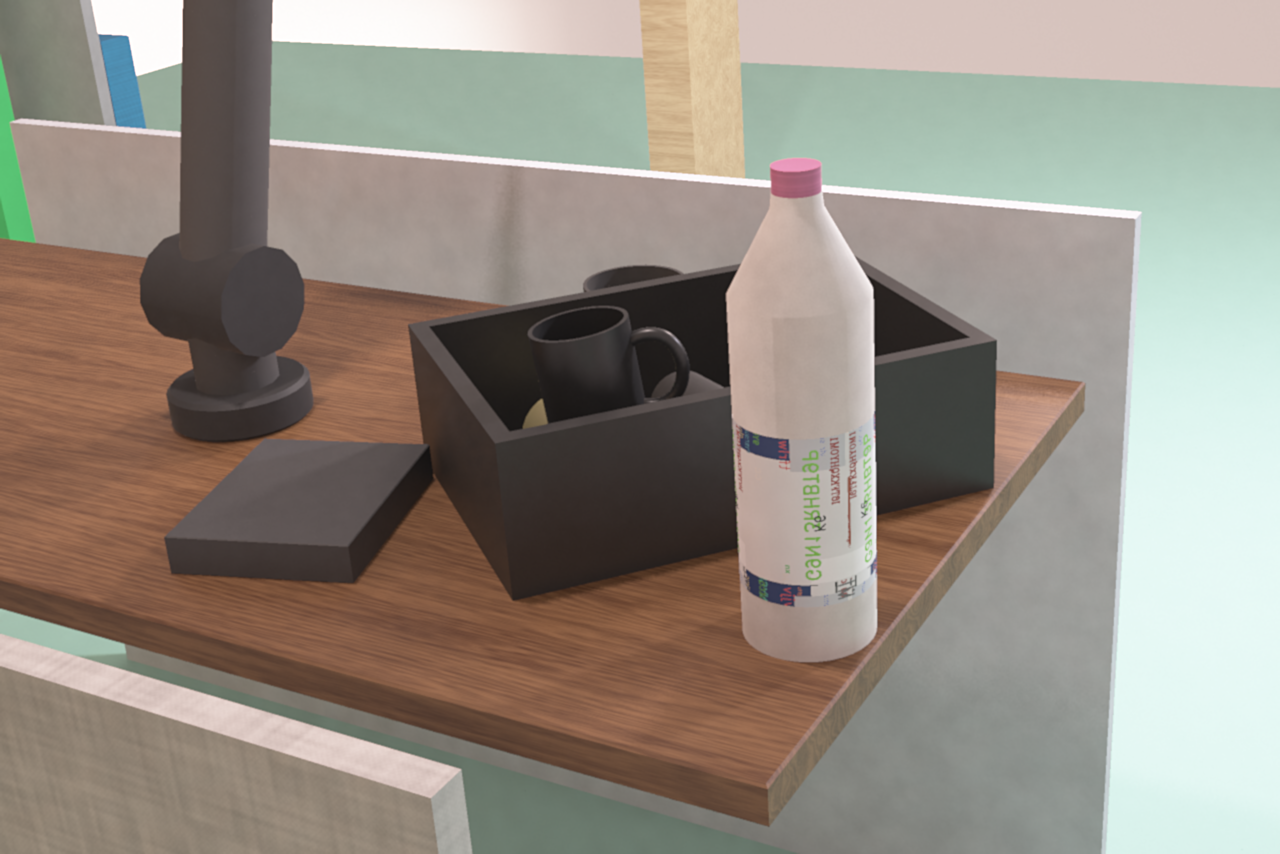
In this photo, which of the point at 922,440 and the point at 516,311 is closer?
the point at 922,440

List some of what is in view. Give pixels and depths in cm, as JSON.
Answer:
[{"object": "bottle", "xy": [803, 429], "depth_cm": 100.1}]

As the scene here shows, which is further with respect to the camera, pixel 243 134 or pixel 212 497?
pixel 243 134

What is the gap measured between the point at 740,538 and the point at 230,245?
58.2cm

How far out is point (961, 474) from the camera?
4.125 ft

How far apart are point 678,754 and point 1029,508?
2.487 ft

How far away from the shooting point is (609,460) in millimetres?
1149

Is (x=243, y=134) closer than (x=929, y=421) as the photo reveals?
No

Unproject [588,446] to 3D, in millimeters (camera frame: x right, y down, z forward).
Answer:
(-35, 13, 1140)

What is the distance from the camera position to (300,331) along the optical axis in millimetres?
1698

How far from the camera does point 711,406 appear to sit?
116.2 cm

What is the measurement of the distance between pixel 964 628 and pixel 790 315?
844 millimetres

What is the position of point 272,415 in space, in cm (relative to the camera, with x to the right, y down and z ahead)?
(-31.7, -1.0, 145.1)

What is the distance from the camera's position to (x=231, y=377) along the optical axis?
145.2cm

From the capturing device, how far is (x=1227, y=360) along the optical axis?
10.620 ft

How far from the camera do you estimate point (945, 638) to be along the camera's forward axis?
68.86 inches

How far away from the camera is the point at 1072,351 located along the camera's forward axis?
1.557m
